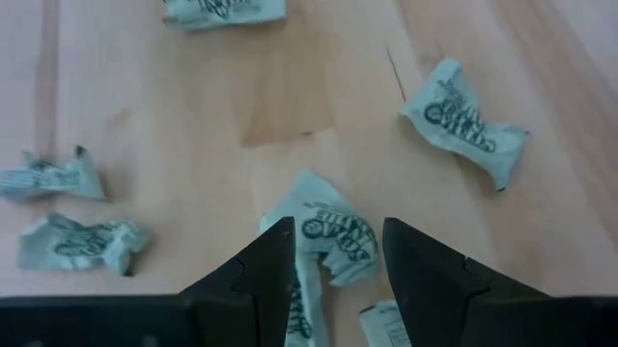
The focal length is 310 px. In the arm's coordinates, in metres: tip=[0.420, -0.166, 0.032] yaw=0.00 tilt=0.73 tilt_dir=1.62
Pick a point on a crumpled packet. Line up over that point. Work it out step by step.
Crumpled packet: at (333, 229)
Where the gripper would land: (340, 234)
Offset right in the picture ≈ -0.003 m
Offset up in the picture ≈ 0.001 m
Picture right, in the arm's axes = (cos(yaw), sin(yaw)) = (cos(0.00), sin(0.00)) = (1.000, 0.000)
Picture up, in the arm's axes = (-sin(yaw), cos(yaw)) = (0.000, 1.000)
Move = offset right × picture right + offset up × picture up = -0.003 × (1.000, 0.000) + 0.001 × (0.000, 1.000) = (-0.003, 0.001) m
Target = tip + move = (0.420, -0.166) + (-0.003, 0.001) = (0.417, -0.165) m
Distance to move = √((-0.003)² + 0.001²) = 0.003 m
Lined up already (within 0.02 m)? 0.003 < 0.02, so yes
